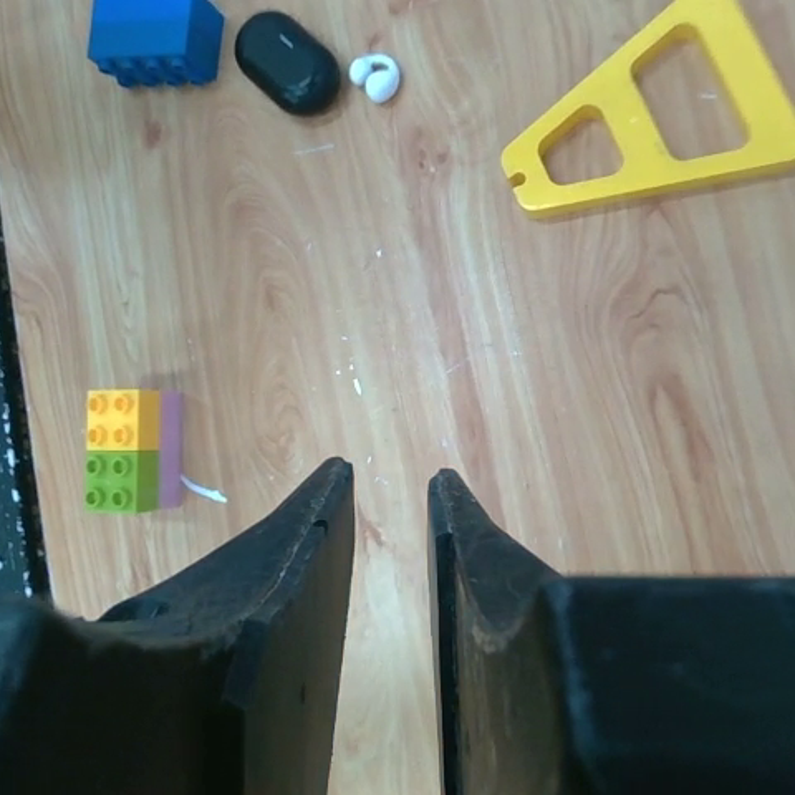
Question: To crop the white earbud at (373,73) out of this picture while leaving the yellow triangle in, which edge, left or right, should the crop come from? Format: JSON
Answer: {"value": "left"}

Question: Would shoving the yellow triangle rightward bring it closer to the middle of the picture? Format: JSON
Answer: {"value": "no"}

